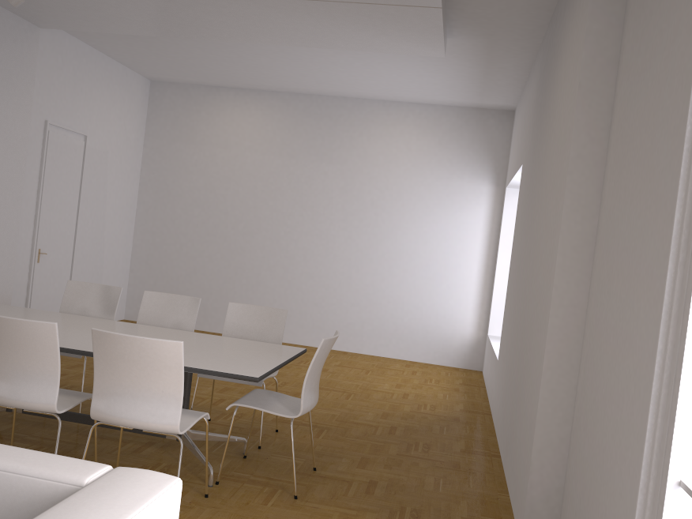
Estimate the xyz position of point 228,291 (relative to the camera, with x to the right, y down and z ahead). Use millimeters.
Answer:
(-1675, 462, 9975)

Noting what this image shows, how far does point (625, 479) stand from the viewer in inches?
100

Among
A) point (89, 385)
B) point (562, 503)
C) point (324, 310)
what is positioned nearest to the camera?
point (562, 503)

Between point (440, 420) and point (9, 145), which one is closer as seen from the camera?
point (440, 420)

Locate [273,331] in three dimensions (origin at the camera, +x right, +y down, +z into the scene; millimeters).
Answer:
(-549, 546, 5307)

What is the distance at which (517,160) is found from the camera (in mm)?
7580

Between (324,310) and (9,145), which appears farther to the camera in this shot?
(324,310)

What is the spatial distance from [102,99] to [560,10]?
6.03 m

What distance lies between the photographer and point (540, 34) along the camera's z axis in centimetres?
615

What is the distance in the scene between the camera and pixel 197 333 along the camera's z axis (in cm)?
496

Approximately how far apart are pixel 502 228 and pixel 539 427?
224 inches

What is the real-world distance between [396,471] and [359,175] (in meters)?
5.60

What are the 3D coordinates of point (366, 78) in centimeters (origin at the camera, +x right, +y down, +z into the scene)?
(24, -219, 850)

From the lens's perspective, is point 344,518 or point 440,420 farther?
point 440,420

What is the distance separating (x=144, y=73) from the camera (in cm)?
972

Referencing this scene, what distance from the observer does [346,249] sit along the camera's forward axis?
970 cm

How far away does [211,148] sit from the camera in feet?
32.8

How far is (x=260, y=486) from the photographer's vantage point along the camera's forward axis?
4.13 m

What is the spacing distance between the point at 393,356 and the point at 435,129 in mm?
3148

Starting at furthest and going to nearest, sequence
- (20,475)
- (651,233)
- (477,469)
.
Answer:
(477,469), (651,233), (20,475)

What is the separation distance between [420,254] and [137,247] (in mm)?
4116

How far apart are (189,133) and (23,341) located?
6.99 m

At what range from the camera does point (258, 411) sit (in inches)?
230
